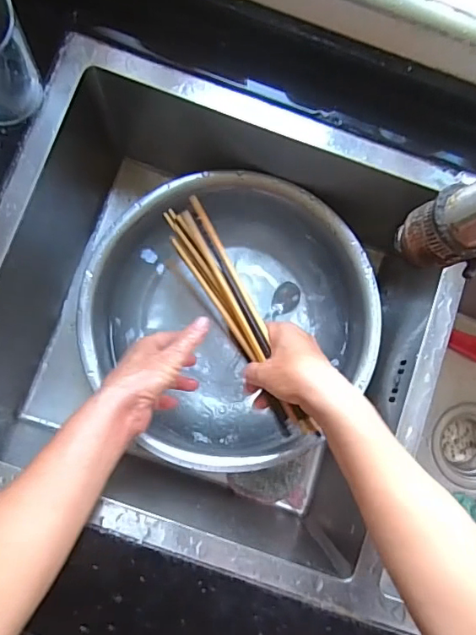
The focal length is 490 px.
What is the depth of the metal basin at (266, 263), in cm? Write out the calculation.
Opposite edges: (76, 320), (381, 320)
Real size ≈ 37.2 cm
Size in pixels = 381 - 76 = 305 px
Distance = focal length × real size / size in pixels = 490 × 37.2 / 305 = 59.8 cm
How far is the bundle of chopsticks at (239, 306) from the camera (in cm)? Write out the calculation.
Opposite edges: (190, 196), (317, 435)
Real size ≈ 27.8 cm
Size in pixels = √((317 - 190)² + (435 - 196)²) = 271 px
Distance = focal length × real size / size in pixels = 490 × 27.8 / 271 = 50.3 cm
